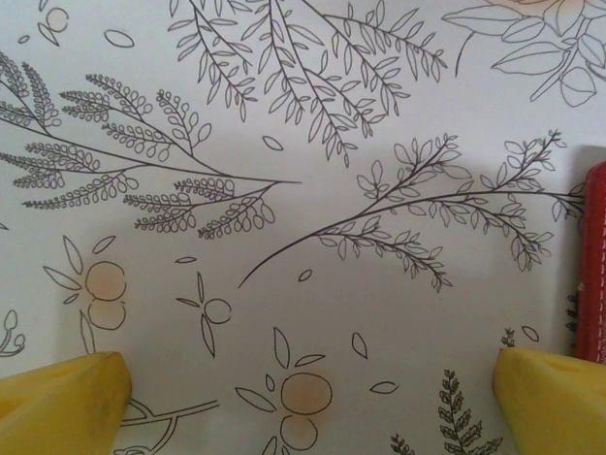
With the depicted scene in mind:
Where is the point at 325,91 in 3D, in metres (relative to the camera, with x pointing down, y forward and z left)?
(-0.034, 0.094, -0.006)

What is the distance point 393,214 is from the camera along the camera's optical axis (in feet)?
0.308

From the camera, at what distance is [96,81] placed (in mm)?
96

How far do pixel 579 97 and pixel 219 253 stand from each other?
0.098 metres

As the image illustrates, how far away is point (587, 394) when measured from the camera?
0.218 feet

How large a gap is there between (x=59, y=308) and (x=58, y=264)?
0.036 feet

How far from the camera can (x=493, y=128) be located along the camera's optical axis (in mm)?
94

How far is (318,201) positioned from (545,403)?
65 mm

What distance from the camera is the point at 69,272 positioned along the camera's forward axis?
0.314ft

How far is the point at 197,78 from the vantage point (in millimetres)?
95

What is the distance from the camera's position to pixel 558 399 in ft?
0.235

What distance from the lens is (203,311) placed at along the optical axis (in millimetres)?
95

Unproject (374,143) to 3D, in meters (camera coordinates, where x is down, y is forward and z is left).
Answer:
(-0.021, 0.094, -0.018)

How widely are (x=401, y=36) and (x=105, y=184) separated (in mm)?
84

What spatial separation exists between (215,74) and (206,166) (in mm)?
23

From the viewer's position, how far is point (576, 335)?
0.093 metres

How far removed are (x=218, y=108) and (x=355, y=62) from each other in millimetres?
36

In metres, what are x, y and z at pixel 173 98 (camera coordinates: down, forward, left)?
(-0.033, 0.095, 0.033)
